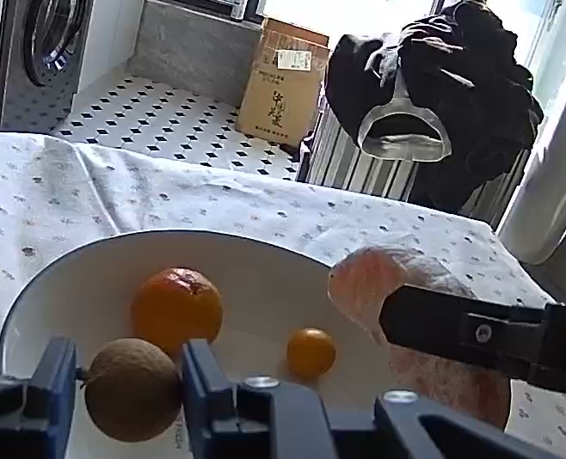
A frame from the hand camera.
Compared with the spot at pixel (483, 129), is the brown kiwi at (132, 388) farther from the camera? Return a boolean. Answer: false
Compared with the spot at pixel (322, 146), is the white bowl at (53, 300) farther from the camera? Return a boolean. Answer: false
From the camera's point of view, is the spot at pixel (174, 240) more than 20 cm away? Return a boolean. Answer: true
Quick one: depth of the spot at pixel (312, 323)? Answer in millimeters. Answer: About 326 mm from the camera.
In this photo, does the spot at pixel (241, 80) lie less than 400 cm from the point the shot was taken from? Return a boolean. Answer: true
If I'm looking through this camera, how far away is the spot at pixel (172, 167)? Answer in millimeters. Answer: Maybe 463 mm.
